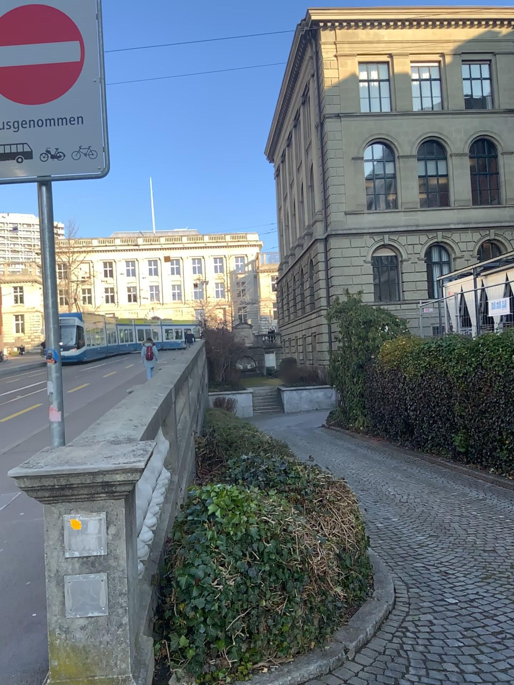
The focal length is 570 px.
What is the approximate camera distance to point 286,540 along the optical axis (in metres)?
3.13

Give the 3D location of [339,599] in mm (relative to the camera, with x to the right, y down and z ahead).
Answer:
(531, 1669, 3605)

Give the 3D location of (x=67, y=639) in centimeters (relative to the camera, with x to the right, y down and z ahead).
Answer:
(-77, 124, 232)

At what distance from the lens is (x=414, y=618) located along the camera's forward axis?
3.86 m

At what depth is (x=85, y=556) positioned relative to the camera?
232 centimetres

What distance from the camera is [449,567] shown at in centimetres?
484

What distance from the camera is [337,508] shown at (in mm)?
4324

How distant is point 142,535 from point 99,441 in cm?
47

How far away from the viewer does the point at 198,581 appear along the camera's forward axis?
9.22ft

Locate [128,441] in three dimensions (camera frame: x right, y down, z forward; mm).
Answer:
(-594, 497, 2664)

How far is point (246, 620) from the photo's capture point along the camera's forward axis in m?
2.88

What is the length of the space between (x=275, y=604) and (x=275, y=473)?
65.2 inches

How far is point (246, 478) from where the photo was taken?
4629mm

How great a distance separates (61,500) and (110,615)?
507 mm

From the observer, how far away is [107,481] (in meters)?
2.30
